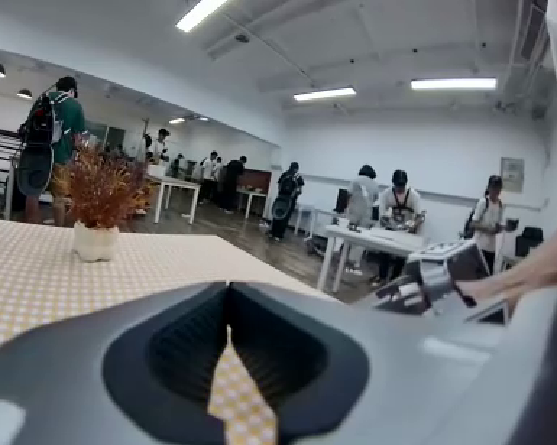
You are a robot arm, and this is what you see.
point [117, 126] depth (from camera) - 411.1 centimetres
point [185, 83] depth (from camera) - 295.5 centimetres
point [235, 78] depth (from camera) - 370.5 centimetres
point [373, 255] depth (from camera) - 420.6 centimetres
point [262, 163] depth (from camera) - 514.4 centimetres
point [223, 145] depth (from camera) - 521.0 centimetres
